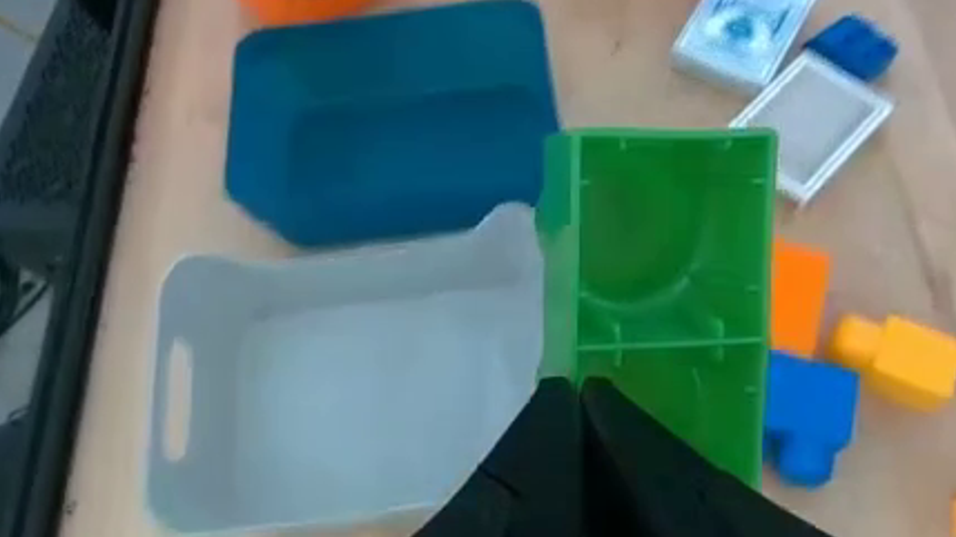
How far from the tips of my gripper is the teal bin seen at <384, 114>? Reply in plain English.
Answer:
approx 401 mm
